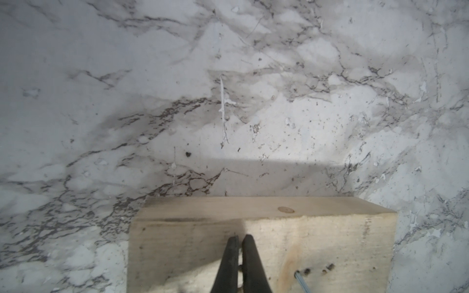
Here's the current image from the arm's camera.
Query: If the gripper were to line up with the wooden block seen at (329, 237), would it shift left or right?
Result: right
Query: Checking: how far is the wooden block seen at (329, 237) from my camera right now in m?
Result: 0.101 m
